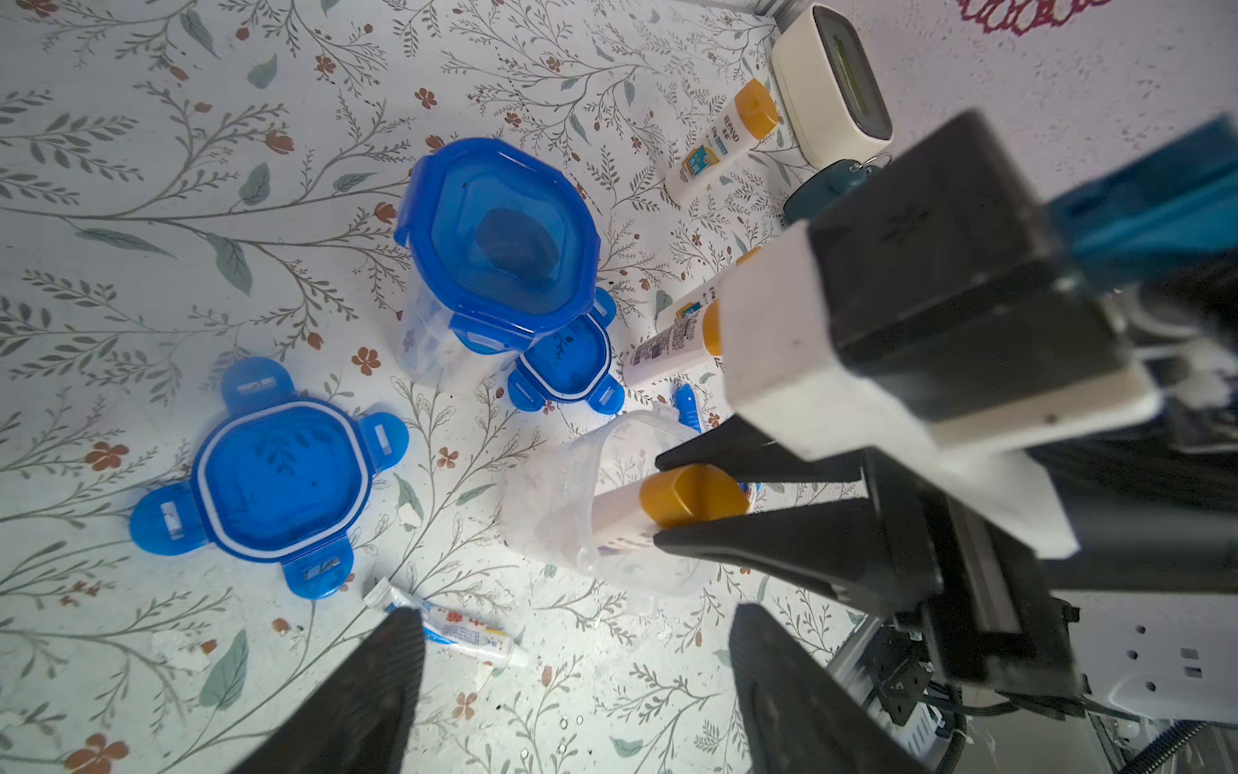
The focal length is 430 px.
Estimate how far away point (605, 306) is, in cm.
37.1
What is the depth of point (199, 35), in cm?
27.9
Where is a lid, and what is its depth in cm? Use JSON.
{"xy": [496, 229], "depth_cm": 18.3}
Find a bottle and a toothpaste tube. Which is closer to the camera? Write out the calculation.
Bottle: at (745, 122), depth ≈ 37.6 cm
Toothpaste tube: at (453, 630), depth ≈ 25.5 cm
Comparison: 25.5 < 37.6
Closer: toothpaste tube
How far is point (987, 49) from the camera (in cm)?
53.5
